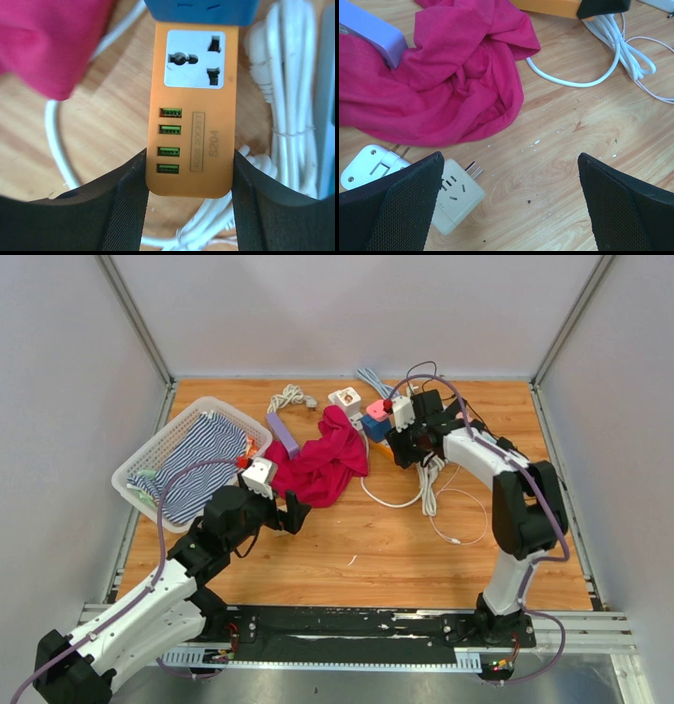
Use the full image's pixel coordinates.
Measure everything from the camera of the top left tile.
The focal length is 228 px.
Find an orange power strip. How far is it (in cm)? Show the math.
Location: (192, 103)
Edges: (187, 196), (196, 23)
Apparent size = sqrt((196 - 187)^2 + (196 - 23)^2) = 173 px
Actual size ≈ 9.3 cm
Distance from the camera = focal length * actual size / apparent size = 228 * 9.3 / 173 = 12.3 cm
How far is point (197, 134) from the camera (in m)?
0.122
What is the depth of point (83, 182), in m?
0.210
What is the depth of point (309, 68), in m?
0.153
